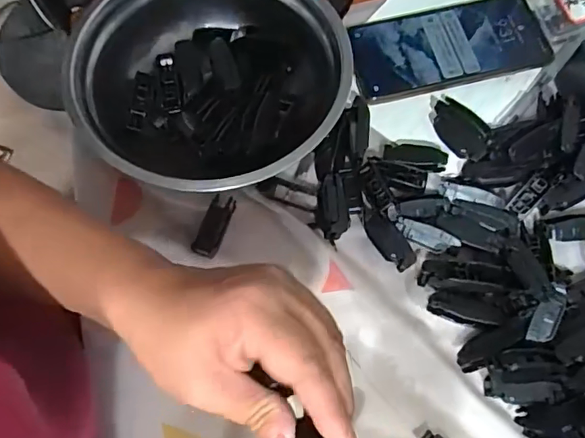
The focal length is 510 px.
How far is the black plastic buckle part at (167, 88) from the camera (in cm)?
42.4
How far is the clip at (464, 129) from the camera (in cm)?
41.0
